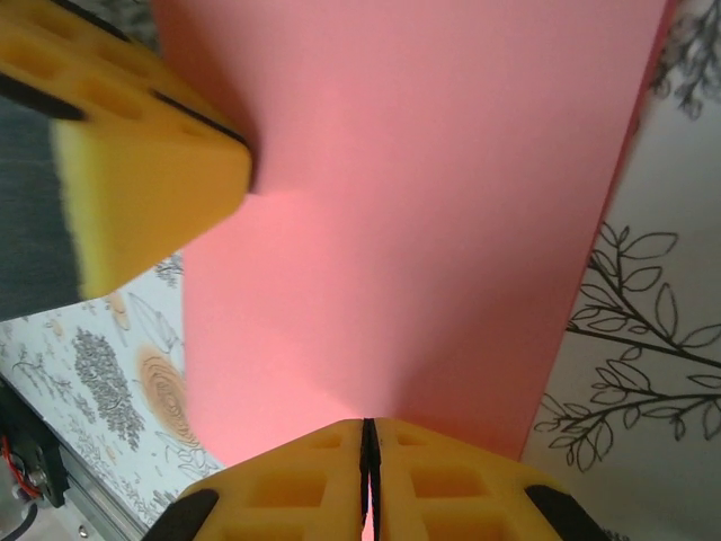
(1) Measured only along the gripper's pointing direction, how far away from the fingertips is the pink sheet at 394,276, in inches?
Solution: 0.4
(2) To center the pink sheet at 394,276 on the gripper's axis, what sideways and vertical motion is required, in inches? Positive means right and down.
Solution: 0.2, -1.3
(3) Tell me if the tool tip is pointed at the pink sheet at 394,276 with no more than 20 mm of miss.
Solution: No.
